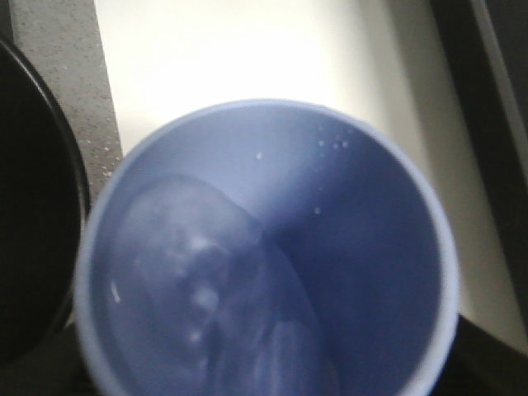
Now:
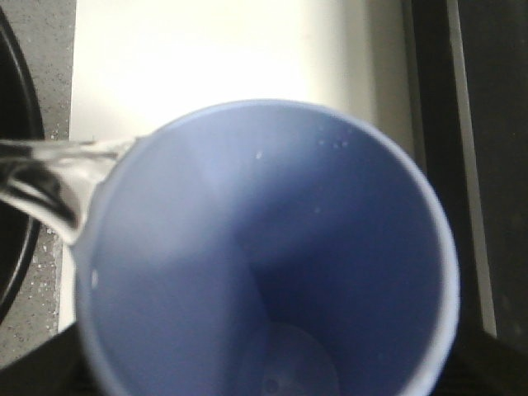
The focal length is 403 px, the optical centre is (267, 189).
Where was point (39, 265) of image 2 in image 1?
hidden
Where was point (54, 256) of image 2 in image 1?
hidden
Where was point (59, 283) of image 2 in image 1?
hidden
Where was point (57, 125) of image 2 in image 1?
[108, 138]
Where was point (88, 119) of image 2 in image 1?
[133, 125]
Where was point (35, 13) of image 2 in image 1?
[63, 42]
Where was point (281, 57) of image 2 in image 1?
[289, 15]
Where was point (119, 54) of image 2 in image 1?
[144, 58]
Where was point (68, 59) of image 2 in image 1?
[103, 76]
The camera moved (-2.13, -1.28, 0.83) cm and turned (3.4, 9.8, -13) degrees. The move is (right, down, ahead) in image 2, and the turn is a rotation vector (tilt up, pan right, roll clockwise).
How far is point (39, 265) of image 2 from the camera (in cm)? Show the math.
In image 1: hidden, so can't triangulate
Estimated depth ≈ 33.6 cm
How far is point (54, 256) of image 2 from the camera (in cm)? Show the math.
In image 1: hidden, so can't triangulate
Estimated depth ≈ 35.3 cm
